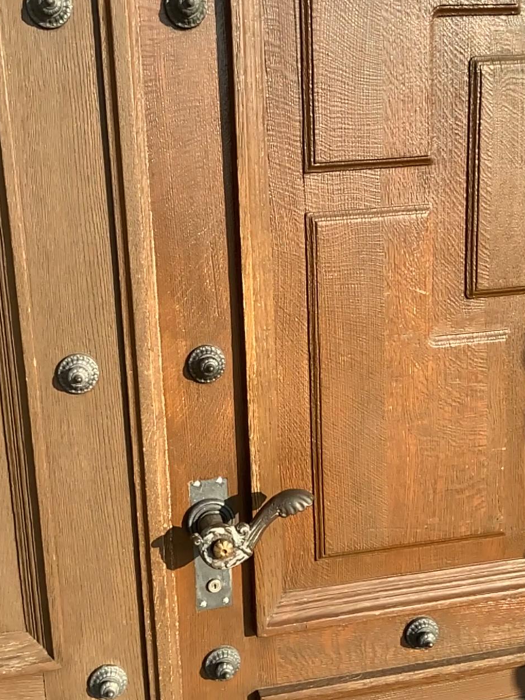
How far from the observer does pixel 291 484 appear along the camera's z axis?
1477 millimetres

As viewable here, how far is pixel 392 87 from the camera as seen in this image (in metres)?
1.35

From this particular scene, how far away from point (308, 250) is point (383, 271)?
0.13m

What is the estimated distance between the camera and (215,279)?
1355mm

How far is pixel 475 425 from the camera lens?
152 centimetres

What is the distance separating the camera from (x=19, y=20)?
1205 mm

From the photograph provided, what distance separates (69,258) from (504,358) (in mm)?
737

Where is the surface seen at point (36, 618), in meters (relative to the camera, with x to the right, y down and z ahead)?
(-0.36, 0.43, 1.41)

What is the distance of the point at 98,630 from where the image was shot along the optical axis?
1.44 metres

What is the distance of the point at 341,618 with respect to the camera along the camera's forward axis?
154cm

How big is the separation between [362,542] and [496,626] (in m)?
0.32

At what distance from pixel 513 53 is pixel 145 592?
1.03 meters

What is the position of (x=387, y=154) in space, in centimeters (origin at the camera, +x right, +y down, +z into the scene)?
(19, -30, 138)

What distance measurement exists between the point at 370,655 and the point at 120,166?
3.10 feet

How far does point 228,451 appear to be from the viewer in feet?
4.67

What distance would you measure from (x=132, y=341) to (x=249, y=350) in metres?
0.19

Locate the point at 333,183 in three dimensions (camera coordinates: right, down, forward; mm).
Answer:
(109, -257, 1373)

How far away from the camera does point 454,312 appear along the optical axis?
1.47 m
